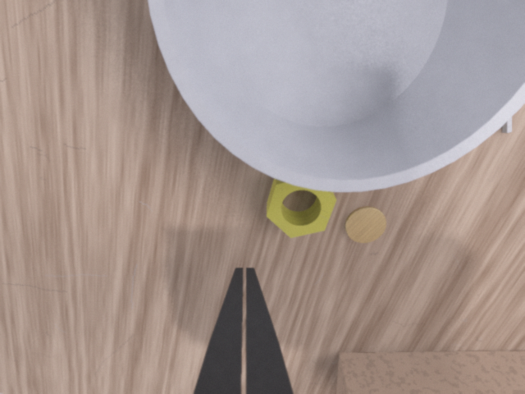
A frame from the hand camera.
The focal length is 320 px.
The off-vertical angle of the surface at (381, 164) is 3°.
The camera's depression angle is 66°.
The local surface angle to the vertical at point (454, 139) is 2°.
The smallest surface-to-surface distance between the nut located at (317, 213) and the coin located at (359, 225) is 1.2 centimeters.
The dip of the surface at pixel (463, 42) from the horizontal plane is 80°.
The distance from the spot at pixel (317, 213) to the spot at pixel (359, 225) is 2.6 centimeters.
